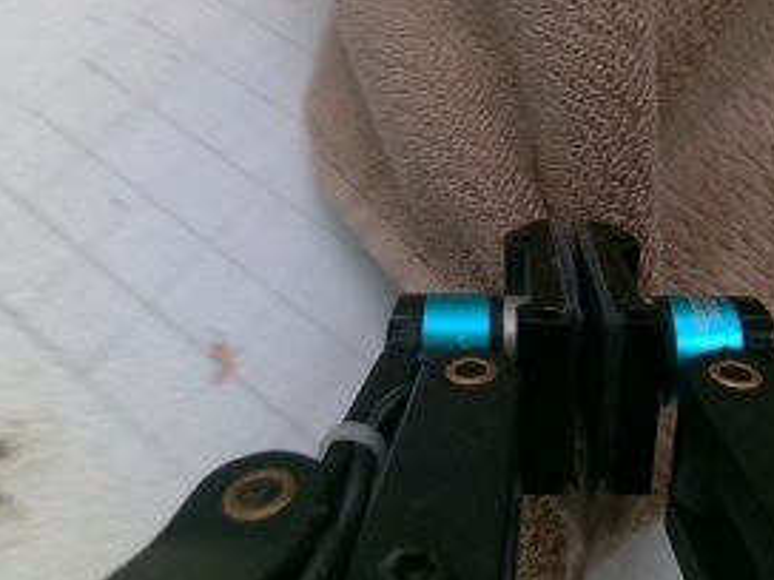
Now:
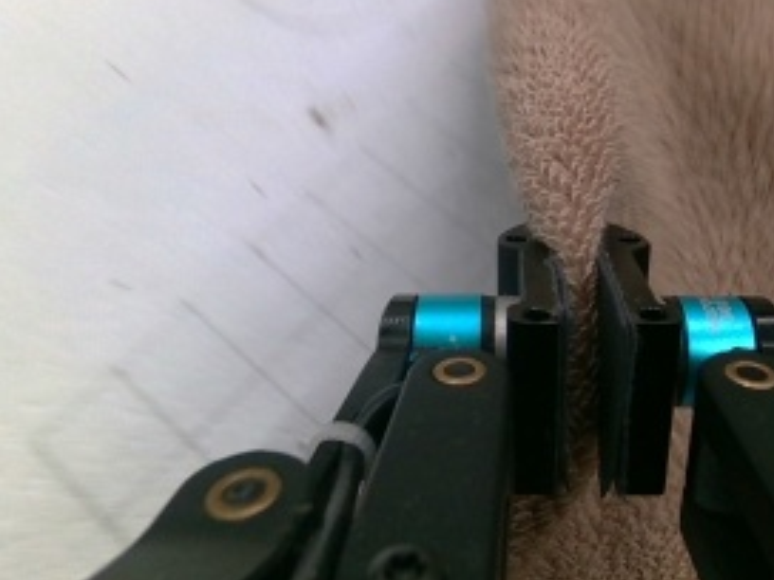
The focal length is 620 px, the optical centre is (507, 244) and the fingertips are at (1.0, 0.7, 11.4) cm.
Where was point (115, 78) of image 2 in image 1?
out of view
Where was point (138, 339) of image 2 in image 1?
out of view
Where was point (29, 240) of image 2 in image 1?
out of view
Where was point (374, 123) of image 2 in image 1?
out of view
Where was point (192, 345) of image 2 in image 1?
[36, 139]
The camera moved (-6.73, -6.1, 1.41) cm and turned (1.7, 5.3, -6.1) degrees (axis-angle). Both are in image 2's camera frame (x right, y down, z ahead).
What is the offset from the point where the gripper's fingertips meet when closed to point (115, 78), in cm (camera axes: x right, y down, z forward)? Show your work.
In image 1: out of view, so can't triangulate
Depth by eye: about 16.9 cm
Right of the camera = (x - centre x) * depth / focal length = (115 - 507) * 16.9 / 620 = -10.7 cm
Down from the camera = (y - centre y) * depth / focal length = (78 - 244) * 16.9 / 620 = -4.5 cm
From the fingertips = (right, down, depth) - fingertips = (-10.7, -4.5, 16.9) - (1.0, 0.7, 11.4) = (-11.7, -5.2, 5.5) cm
If I closed now, would that point be between the fingertips? no
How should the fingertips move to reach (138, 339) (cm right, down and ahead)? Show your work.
In image 1: out of view, so can't triangulate
Depth by eye: about 13.8 cm
Right of the camera = (x - centre x) * depth / focal length = (138 - 507) * 13.8 / 620 = -8.2 cm
Down from the camera = (y - centre y) * depth / focal length = (339 - 244) * 13.8 / 620 = 2.1 cm
From the fingertips = (right, down, depth) - fingertips = (-8.2, 2.1, 13.8) - (1.0, 0.7, 11.4) = (-9.2, 1.4, 2.4) cm
If I closed now, would that point be between the fingertips? no
